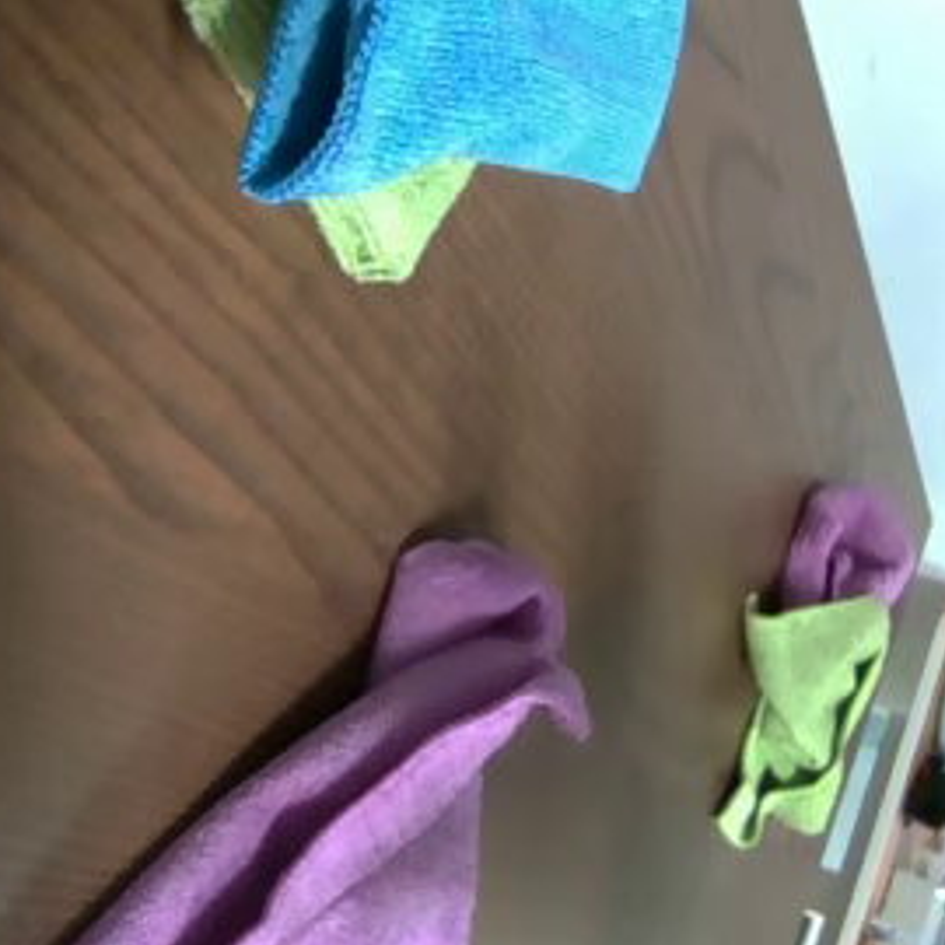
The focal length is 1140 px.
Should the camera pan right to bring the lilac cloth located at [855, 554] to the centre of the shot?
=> yes
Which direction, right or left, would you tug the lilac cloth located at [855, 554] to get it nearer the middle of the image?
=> left
